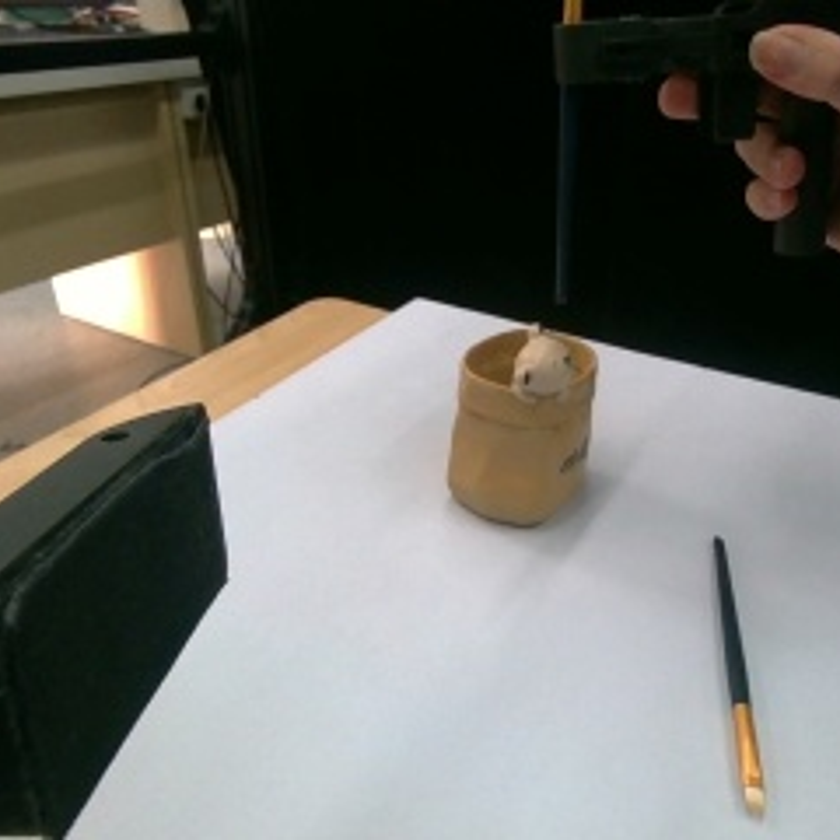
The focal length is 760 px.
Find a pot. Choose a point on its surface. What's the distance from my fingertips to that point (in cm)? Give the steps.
Where the fingertips would meet: at (581, 433), depth ≈ 11.2 cm
Pot: at (526, 428), depth ≈ 37.1 cm
Ahead = object depth - fingertip depth = 37.1 - 11.2 = 25.9 cm
Right of the fingertips ≈ -0.4 cm
Down from the fingertips ≈ 0.2 cm
Straight-line distance = sqrt(ahead^2 + right^2 + down^2) = sqrt(25.9^2 + (-0.4)^2 + 0.2^2) = 25.9 cm
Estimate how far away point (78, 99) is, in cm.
152.4
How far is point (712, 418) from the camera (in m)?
0.503
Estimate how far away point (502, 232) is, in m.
1.206
